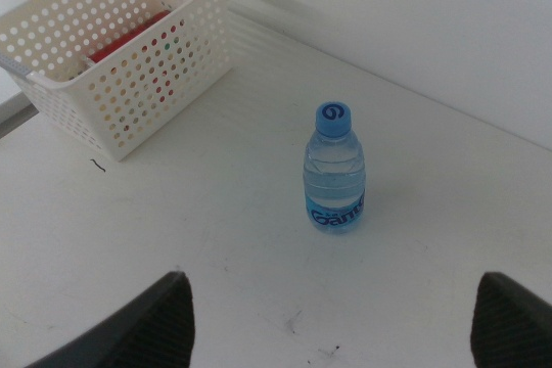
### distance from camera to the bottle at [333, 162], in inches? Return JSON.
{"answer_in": 17.0}

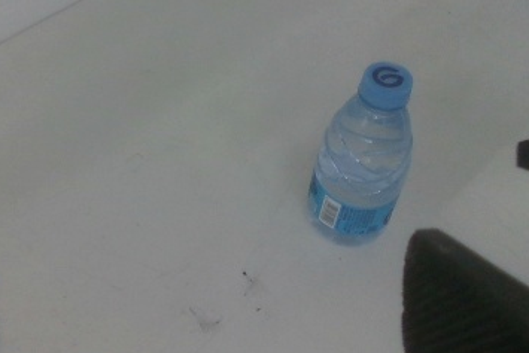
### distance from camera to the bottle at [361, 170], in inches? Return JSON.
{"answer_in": 18.0}

